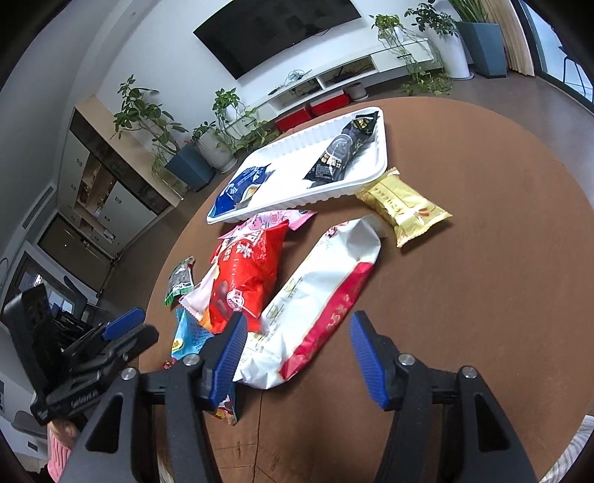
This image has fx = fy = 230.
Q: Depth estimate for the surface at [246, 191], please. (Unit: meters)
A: Roughly 0.360 m
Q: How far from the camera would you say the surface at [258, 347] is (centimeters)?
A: Roughly 14.8 cm
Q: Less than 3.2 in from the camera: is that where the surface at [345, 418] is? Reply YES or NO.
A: NO
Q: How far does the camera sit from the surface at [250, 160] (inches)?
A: Roughly 17.0 in
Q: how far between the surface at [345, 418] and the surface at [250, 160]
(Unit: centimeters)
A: Roughly 45.6 cm
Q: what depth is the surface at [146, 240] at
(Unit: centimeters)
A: Roughly 284.5 cm
